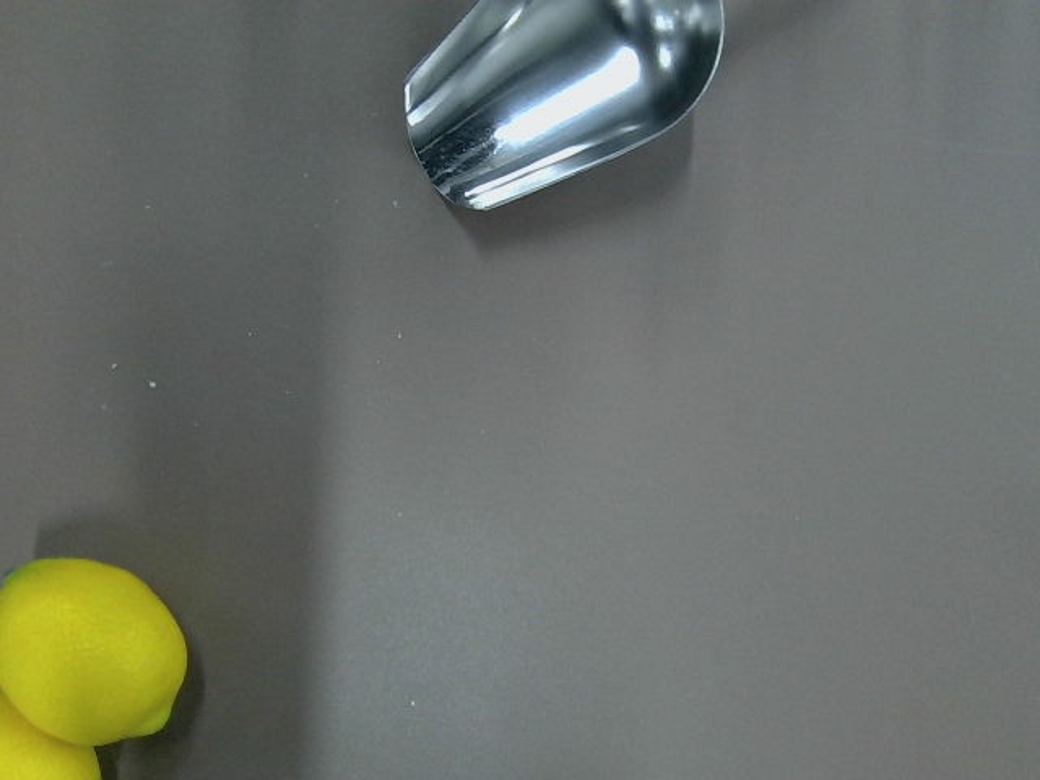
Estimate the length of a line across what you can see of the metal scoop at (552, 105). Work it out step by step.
Actual size ~ 13.0 cm
Edges: (405, 105), (694, 105)
Size in the image = 694 - 405 = 289 px
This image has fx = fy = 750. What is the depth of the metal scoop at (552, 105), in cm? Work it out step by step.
Depth = focal length * actual size / size in the image = 750 * 13.0 / 289 = 33.7 cm
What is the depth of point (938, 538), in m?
0.387
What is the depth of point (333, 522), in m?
0.366
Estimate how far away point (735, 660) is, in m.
0.383
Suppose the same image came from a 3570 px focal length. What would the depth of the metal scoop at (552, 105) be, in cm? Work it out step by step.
Depth = focal length * actual size / size in the image = 3570 * 13.0 / 289 = 160.6 cm
